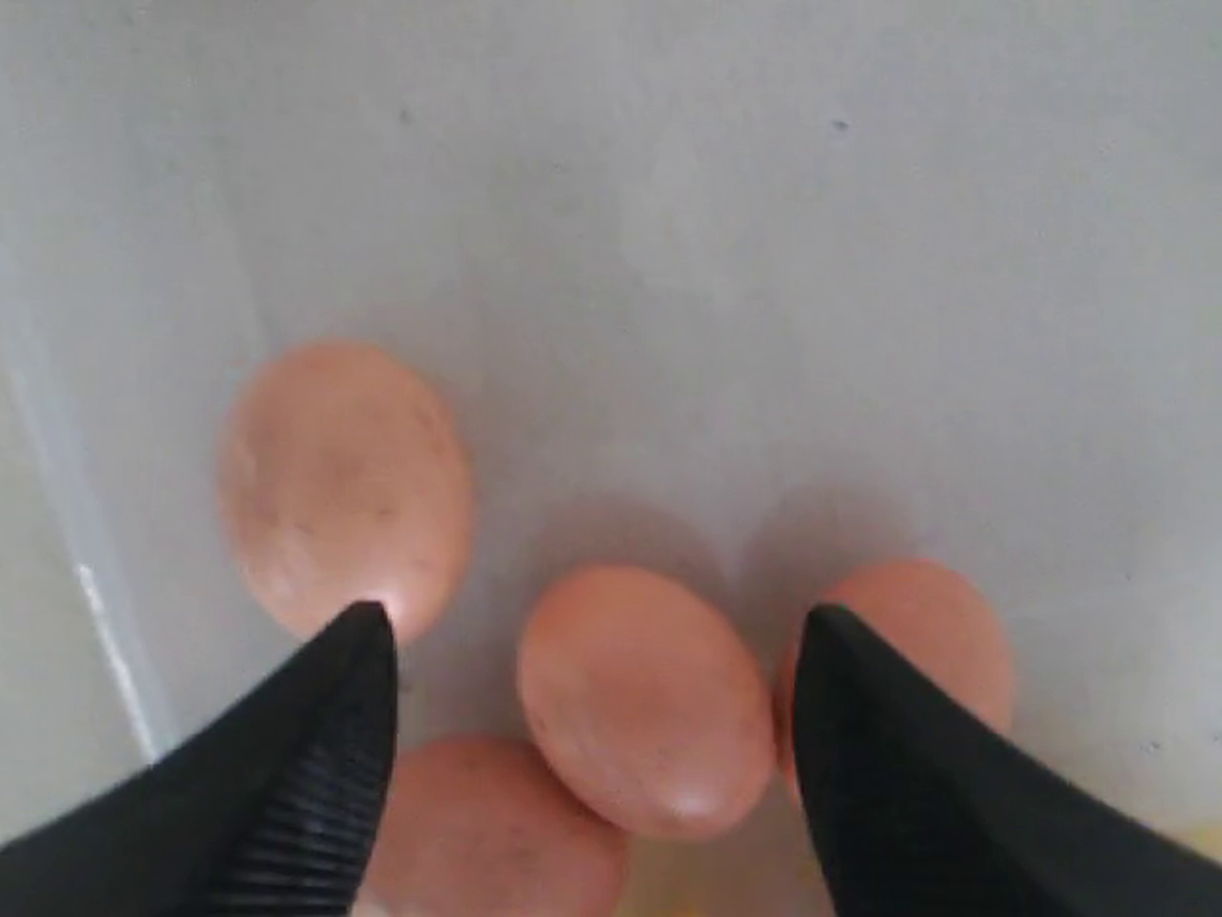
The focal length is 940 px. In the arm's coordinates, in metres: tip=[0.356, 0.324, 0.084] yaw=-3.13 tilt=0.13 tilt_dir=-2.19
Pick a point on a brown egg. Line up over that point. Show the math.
Brown egg: at (642, 688)
Where the gripper would land: (571, 480)
Offset right in the image ≈ 0.011 m
Offset up in the image ≈ -0.026 m
Image right, in the arm's axes = (cos(yaw), sin(yaw)) = (cos(-3.13), sin(-3.13)) = (-1.000, -0.012)
Image up, in the arm's axes = (-sin(yaw), cos(yaw)) = (0.012, -1.000)
Move = offset right × image right + offset up × image up = 0.011 × (-1.000, -0.012) + (-0.026) × (0.012, -1.000) = (-0.011, 0.026) m
Goal = tip + move = (0.356, 0.324) + (-0.011, 0.026) = (0.345, 0.350) m
Distance to move = √((-0.011)² + 0.026²) = 0.028 m
Lined up already (within 0.02 m)? 0.028 ≥ 0.02, so no
